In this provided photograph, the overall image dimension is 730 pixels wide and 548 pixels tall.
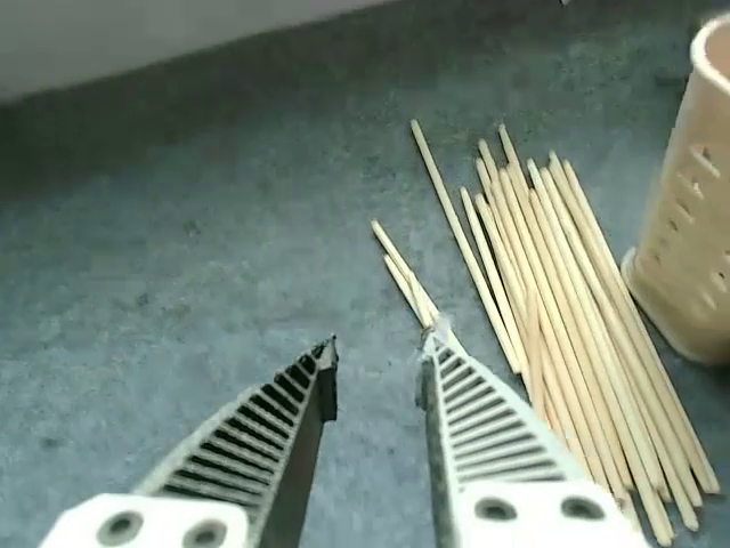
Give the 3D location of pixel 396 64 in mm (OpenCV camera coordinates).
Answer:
(24, -161, 397)

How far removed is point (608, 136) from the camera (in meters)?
0.314

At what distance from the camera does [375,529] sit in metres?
0.257

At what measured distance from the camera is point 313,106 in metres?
0.401

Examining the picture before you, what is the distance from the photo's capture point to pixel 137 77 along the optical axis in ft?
1.597

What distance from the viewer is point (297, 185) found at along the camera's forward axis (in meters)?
0.368

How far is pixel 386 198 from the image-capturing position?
340 mm

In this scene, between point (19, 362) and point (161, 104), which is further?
point (161, 104)

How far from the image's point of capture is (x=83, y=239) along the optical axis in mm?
407

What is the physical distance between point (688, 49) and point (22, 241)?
0.513m

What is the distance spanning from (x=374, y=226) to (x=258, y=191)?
0.101 meters

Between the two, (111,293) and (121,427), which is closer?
(121,427)

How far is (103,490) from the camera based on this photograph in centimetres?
30.9

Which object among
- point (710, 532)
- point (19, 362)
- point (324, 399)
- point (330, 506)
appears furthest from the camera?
point (19, 362)

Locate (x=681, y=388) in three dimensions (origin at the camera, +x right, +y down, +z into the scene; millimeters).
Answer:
(149, 54, 244)

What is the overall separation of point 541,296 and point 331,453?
0.140 metres

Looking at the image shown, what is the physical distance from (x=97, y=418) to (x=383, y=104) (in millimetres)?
290

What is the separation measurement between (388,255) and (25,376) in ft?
0.886

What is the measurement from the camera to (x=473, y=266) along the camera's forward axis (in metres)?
0.293

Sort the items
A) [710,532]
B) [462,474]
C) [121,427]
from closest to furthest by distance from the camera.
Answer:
[462,474]
[710,532]
[121,427]

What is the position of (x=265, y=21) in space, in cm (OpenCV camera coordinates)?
(-9.0, -22.7, 46.4)

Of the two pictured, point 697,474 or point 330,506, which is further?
point 330,506

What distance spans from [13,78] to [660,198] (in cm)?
58.7
